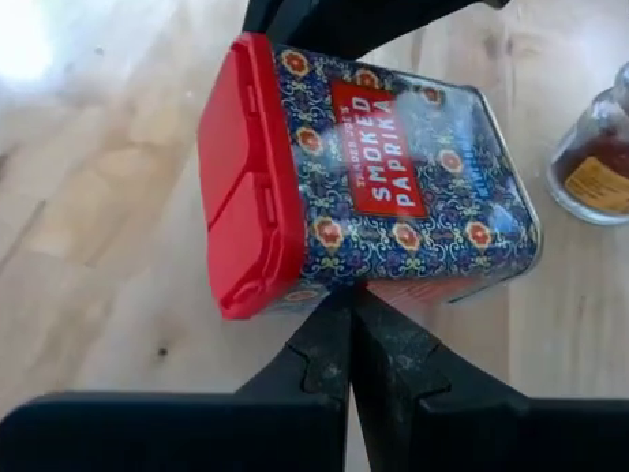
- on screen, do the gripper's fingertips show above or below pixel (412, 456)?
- Above.
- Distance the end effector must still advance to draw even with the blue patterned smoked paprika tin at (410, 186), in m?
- 0.011 metres.
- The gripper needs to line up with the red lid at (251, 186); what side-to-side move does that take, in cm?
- 2.2 centimetres to the left.
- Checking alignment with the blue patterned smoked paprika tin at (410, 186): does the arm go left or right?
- Right.
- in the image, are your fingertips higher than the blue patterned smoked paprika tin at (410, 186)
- No.
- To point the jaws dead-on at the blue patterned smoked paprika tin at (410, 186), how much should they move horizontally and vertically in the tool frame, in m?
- 0.017 metres to the right / 0.028 metres up.
